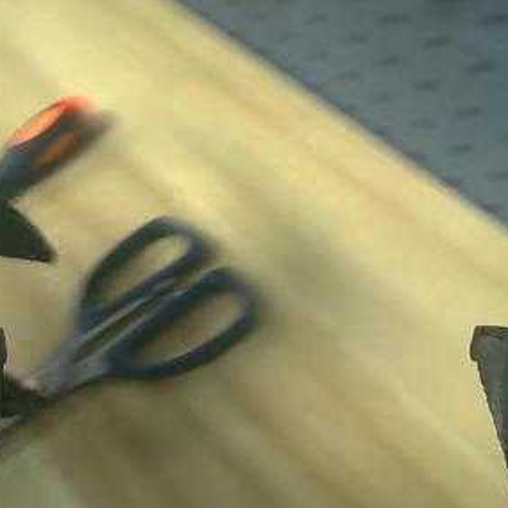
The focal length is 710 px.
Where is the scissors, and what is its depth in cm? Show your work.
Location: (111, 331)
Edges: (4, 432), (206, 270)
Size in the image = sqrt((206 - 4)^2 + (432 - 270)^2) = 259 px
Actual size: about 12.6 cm
Distance from the camera = focal length * actual size / size in the image = 710 * 12.6 / 259 = 34.5 cm
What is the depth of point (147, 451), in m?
0.311
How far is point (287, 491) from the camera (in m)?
0.291
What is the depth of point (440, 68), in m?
0.305
